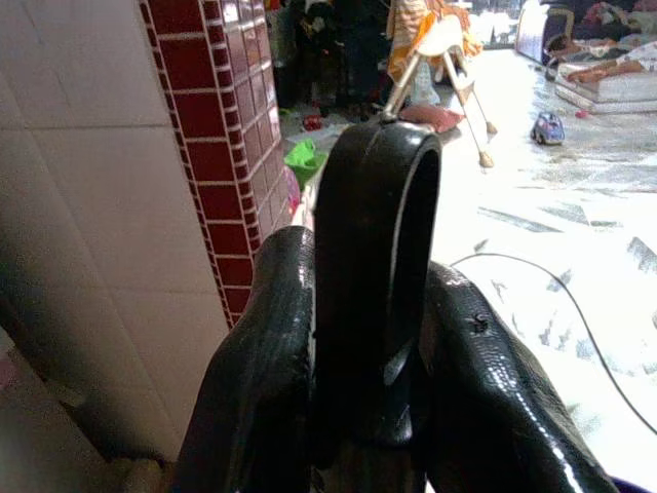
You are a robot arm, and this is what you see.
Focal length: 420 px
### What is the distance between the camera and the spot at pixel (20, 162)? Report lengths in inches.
20.0

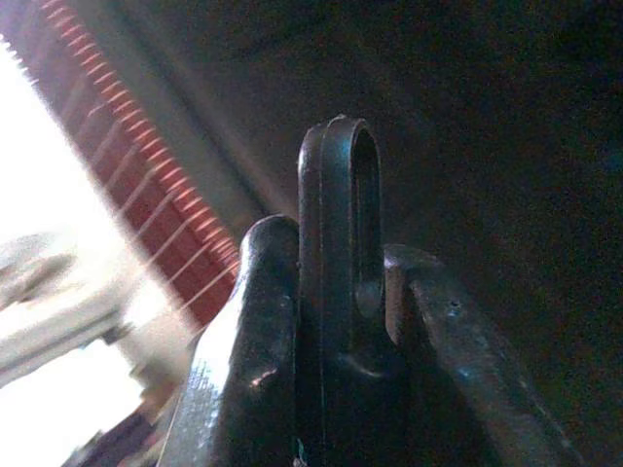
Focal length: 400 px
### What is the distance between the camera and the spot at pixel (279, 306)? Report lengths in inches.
2.7

